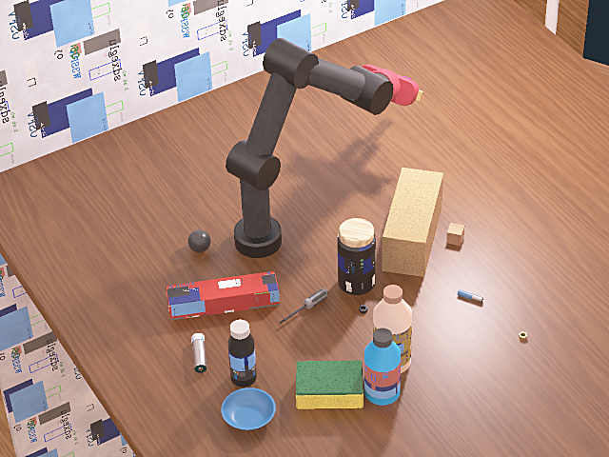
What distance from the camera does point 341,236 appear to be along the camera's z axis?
2.681m

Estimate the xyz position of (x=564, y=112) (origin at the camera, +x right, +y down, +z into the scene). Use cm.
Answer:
(49.3, -21.9, 309.2)

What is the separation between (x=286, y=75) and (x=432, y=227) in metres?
0.379

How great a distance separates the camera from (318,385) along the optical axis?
8.413 feet

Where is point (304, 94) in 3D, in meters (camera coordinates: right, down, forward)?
(0.001, -0.258, 3.153)

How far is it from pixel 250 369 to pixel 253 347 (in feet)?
0.147

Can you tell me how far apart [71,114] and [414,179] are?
0.658m

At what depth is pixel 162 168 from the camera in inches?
118.45

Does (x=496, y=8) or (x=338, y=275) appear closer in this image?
(x=338, y=275)

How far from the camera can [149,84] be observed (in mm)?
3077

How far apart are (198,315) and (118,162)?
16.97 inches

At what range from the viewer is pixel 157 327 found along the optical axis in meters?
2.718

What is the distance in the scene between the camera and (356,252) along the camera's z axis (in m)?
2.682

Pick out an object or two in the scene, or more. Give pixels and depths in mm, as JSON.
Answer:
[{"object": "sponge", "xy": [329, 384], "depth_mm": 2565}, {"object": "cube", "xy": [455, 234], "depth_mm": 2825}]

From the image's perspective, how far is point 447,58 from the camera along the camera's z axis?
3223mm

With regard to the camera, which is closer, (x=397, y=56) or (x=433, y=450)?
(x=433, y=450)

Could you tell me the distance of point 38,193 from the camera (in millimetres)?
2966

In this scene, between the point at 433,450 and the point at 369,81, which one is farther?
the point at 369,81
